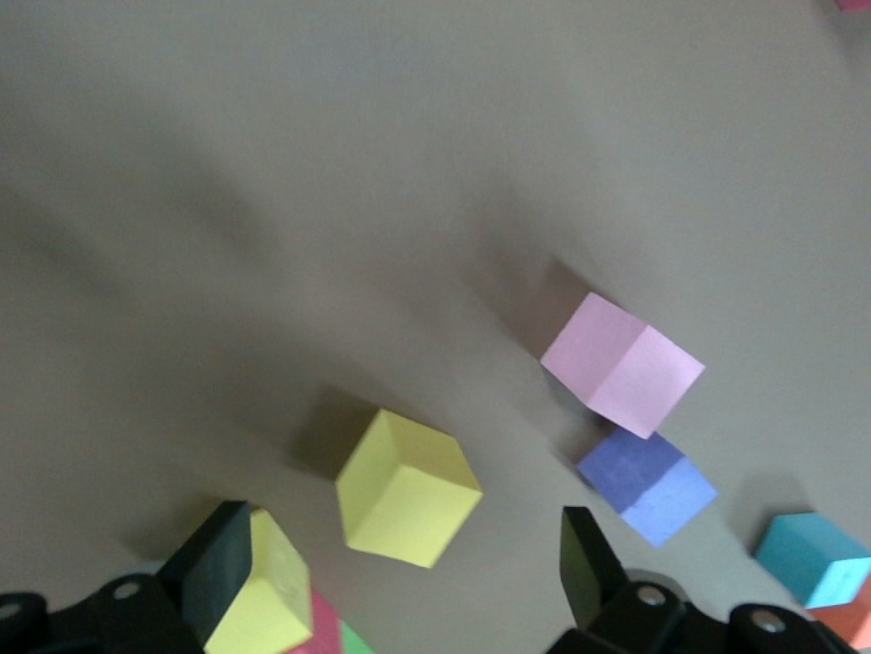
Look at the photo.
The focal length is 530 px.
Operator: how much do we shift the wrist sideways to center the fingers on the purple block at x=623, y=463
Use a full sentence.
Robot: The lateral offset of the purple block at x=623, y=463 from the gripper fingertips is 14.6 cm right.
Operator: Lateral offset direction of the pink block at x=609, y=357 relative to the TCP: left or right? Use a full sentence.
Robot: With respect to the fingers, the pink block at x=609, y=357 is located on the right.
Operator: How far ahead of the fingertips, along the approach axis, is the yellow block at x=406, y=484? Use a full sentence.
Robot: Counting only the direction the gripper points, the yellow block at x=406, y=484 is ahead of the jaw tips by 13.2 cm.
Operator: Teleop check — nudging the hand 8.1 cm forward, would it still be short of the pink block at x=609, y=357? (Y/N)
Robot: Y.
Operator: distance left right from fingers to the yellow block at x=406, y=484? Use a full sentence.
Robot: Compared with the fingertips, the yellow block at x=406, y=484 sits off to the side by 0.9 cm left.
Operator: Should the gripper go up or down in the onboard camera view so it's aimed squarely at the pink block at x=609, y=357? Use a full sentence.
Robot: In image space, the end effector points at the pink block at x=609, y=357 after moving up.
